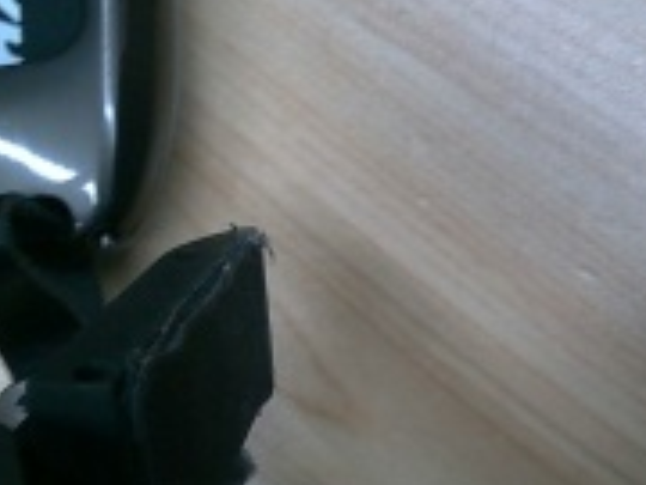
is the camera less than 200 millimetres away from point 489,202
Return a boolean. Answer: true
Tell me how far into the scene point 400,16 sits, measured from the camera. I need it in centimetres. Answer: Approximately 12.0 centimetres.
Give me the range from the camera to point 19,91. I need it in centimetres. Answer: 10.6 centimetres.
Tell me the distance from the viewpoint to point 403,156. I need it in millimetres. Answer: 117 millimetres, roughly.
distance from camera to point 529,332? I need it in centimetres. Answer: That's 11.1 centimetres.
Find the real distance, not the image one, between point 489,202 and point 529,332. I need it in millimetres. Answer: Just about 20 millimetres.
